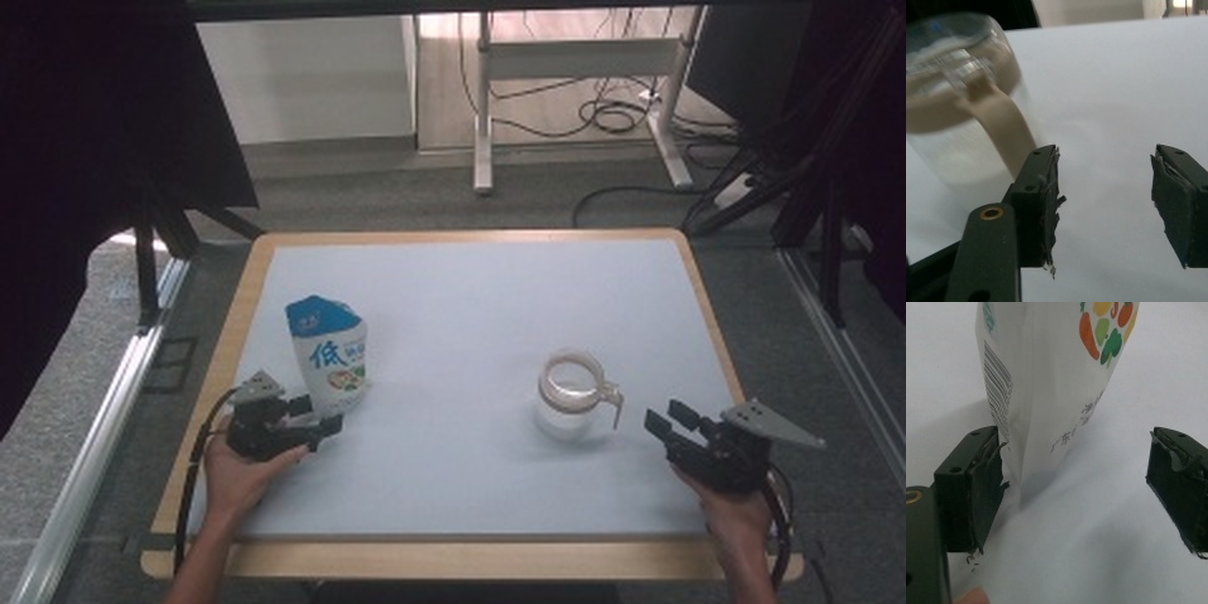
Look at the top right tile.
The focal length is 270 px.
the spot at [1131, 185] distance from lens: 18.2 cm
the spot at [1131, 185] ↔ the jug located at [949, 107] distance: 12.0 cm
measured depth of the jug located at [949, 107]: 13.4 cm
